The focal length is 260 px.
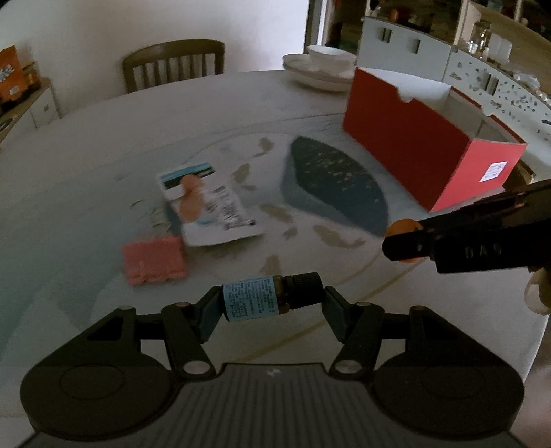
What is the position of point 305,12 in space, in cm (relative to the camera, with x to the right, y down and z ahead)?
(17.8, -114.0, 99.0)

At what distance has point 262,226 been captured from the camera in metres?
0.232

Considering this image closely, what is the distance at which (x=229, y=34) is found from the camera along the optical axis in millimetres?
956

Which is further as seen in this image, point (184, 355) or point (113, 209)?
point (113, 209)

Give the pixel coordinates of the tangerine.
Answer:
[403, 226]

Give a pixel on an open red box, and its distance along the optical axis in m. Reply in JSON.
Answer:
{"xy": [413, 152], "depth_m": 0.269}

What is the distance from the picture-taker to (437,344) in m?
0.061

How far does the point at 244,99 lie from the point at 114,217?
1.078ft

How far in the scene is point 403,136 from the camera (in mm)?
277

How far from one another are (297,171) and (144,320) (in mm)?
249

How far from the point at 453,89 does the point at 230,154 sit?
481 millimetres

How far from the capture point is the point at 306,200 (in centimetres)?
26.9

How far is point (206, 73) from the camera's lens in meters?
0.995

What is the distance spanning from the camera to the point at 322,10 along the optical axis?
2141 millimetres

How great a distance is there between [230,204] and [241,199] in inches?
0.84

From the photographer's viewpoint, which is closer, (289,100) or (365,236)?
(365,236)

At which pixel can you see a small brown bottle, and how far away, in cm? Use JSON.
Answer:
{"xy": [265, 298], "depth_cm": 13.7}

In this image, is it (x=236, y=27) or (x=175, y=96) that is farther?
(x=236, y=27)

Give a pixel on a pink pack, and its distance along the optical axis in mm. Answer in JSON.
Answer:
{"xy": [153, 260], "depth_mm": 190}

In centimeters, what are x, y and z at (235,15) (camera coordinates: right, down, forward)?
(-17.0, -99.7, 88.7)

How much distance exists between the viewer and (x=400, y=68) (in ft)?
5.806

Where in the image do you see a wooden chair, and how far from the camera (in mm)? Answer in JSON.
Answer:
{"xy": [174, 64], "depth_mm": 927}

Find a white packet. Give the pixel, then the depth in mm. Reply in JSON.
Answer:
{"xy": [207, 203], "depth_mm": 235}
